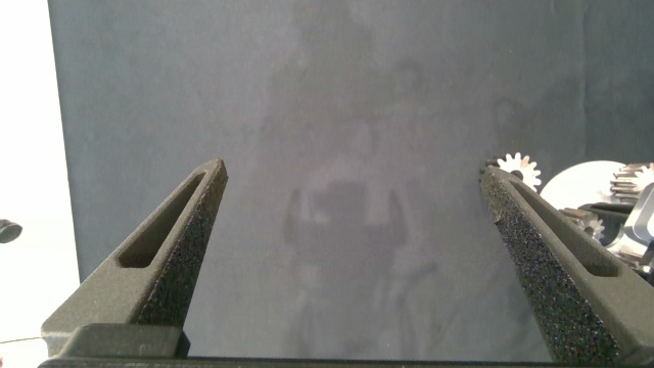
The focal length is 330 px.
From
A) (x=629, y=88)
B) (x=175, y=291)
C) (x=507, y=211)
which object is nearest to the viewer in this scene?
(x=175, y=291)

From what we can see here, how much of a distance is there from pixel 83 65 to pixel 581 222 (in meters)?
0.573

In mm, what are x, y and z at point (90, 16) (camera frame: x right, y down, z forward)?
(-273, -193, 380)

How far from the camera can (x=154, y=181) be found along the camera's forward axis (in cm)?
38.0

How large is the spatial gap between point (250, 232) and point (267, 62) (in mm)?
194

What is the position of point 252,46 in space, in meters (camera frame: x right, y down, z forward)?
(-0.084, -0.155, 0.375)

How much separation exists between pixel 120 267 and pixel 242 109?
12.65 inches

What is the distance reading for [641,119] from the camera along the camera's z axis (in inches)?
14.20

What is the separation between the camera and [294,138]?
375mm

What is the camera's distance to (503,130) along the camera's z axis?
0.367 metres

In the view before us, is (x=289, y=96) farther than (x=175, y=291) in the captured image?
Yes

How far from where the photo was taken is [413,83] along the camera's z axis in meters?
0.370

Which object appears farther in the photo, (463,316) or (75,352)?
(463,316)

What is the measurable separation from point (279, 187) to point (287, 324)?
0.157 meters

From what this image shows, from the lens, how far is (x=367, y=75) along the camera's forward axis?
14.61 inches

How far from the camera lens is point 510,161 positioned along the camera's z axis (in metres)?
0.364

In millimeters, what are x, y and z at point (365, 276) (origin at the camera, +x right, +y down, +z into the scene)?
(44, 105, 376)

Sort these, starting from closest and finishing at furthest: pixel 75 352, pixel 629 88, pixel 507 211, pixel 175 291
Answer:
pixel 75 352 → pixel 175 291 → pixel 507 211 → pixel 629 88

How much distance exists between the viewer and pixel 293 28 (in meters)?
0.373

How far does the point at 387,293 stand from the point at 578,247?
0.307 meters

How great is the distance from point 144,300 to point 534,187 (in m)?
0.404

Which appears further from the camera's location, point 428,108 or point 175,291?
point 428,108

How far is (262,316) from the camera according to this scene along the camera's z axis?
38.0cm
